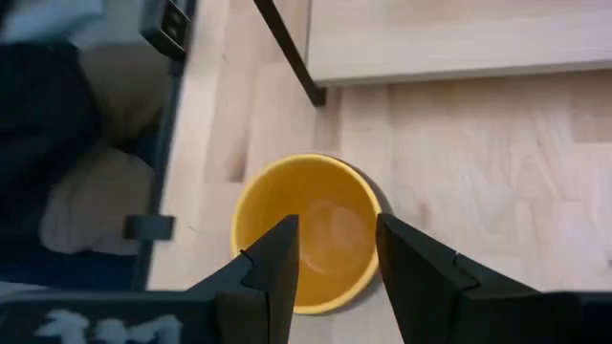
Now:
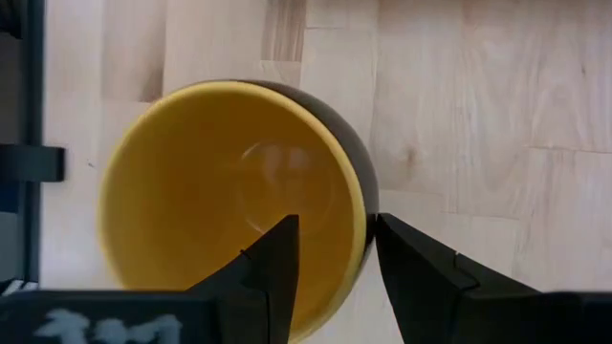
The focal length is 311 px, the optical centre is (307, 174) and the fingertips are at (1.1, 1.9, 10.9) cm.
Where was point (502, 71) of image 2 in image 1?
[481, 147]
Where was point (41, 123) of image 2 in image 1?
[160, 200]
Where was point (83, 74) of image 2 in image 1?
[193, 166]
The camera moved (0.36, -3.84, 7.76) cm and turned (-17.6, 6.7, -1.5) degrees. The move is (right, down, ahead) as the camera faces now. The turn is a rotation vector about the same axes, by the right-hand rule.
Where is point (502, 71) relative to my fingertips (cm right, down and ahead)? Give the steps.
Match in image 1: (481, 147)
Lens distortion: small
Without the rotation = (481, 147) rotated by (17.6, -6.7, 1.5) degrees = (448, 54)
Parallax in x = 448 - 502 = -54 px
Pixels from centre = 448 - 307 = 141 px
Depth = (focal length * move right - pixels from centre * move ahead) / parallax = (311 * 0.36 - 141 * 7.76) / (-54) = (111.96 - 1094.16) / (-54) = -982.2 / (-54) = 18.2 cm
Right of the camera: about 11.6 cm
Down from the camera: about -6.1 cm
Offset = (right, down, depth) - fingertips = (11.6, -6.1, 18.2) - (1.1, 1.9, 10.9) = (10.5, -8.0, 7.3) cm
Would closing now pinch that exact spot? no
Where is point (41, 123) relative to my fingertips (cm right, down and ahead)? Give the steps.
Match in image 1: (160, 200)
Lens distortion: small
Without the rotation = (160, 200) rotated by (17.6, -6.7, 1.5) degrees = (109, 97)
Parallax in x = 109 - 41 = 68 px
Pixels from centre = 109 - 307 = -198 px
Depth = (focal length * move right - pixels from centre * move ahead) / parallax = (311 * 0.36 - (-198) * 7.76) / 68 = (111.96 - (-1536.48)) / 68 = 1648.44 / 68 = 24.2 cm
Right of the camera: about -20.9 cm
Down from the camera: about -4.0 cm
Offset = (right, down, depth) - fingertips = (-20.9, -4.0, 24.2) - (1.1, 1.9, 10.9) = (-22.0, -5.9, 13.3) cm
Would closing now pinch that exact spot? no
